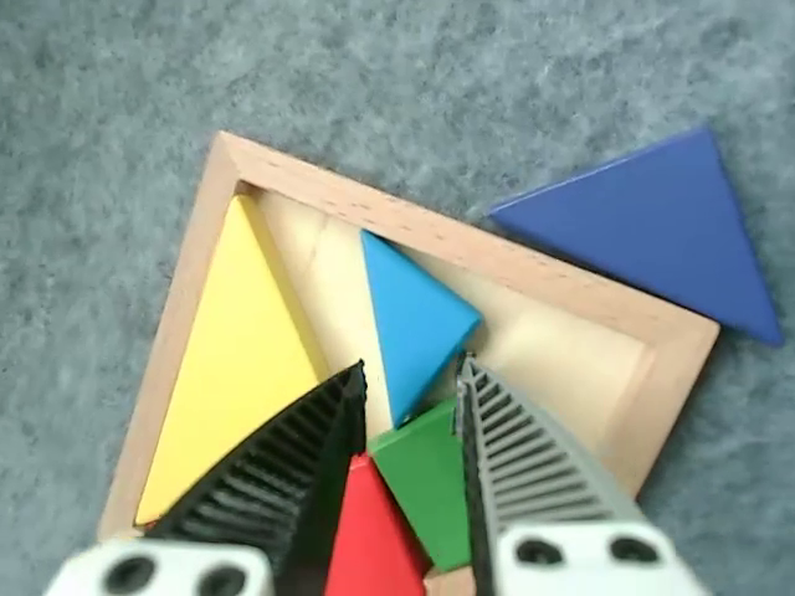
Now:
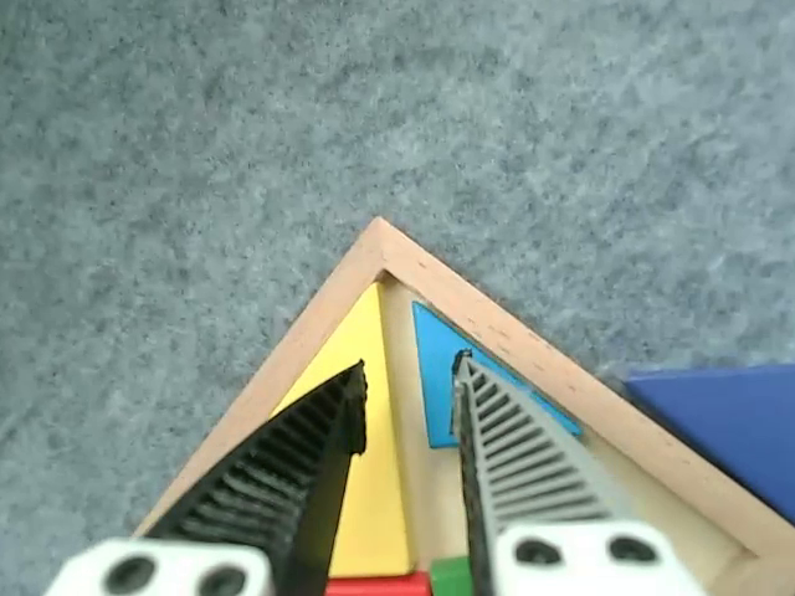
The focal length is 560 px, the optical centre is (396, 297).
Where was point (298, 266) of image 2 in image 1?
[174, 203]
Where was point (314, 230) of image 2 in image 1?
[177, 164]
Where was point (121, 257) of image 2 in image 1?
[22, 247]
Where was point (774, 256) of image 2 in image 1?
[597, 48]
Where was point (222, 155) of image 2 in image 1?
[73, 120]
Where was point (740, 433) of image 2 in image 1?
[600, 231]
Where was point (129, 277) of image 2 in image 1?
[35, 262]
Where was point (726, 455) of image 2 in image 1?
[591, 255]
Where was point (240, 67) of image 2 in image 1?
[59, 28]
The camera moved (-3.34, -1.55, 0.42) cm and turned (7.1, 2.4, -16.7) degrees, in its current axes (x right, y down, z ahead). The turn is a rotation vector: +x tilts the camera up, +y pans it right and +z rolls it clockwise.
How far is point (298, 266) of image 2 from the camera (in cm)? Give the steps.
Match in image 1: (174, 203)
Lens distortion: small
With the camera's turn undone = (174, 203) rotated by (-7.1, -2.4, 16.7) degrees = (178, 209)
Disparity in x = 178 - 298 = -120 px
Pixels from centre = 178 - 396 = -218 px
Depth = (focal length * move right - pixels from centre * move ahead) / disparity = (560 * (-3.34) - (-218) * 0.42) / (-120) = (-1870.4 - (-91.56)) / (-120) = -1778.84 / (-120) = 14.8 cm
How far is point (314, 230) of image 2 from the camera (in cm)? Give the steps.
Match in image 1: (177, 164)
Lens distortion: small
With the camera's turn undone = (177, 164) rotated by (-7.1, -2.4, 16.7) degrees = (194, 174)
Disparity in x = 194 - 314 = -120 px
Pixels from centre = 194 - 396 = -202 px
Depth = (focal length * move right - pixels from centre * move ahead) / disparity = (560 * (-3.34) - (-202) * 0.42) / (-120) = (-1870.4 - (-84.84)) / (-120) = -1785.56 / (-120) = 14.9 cm
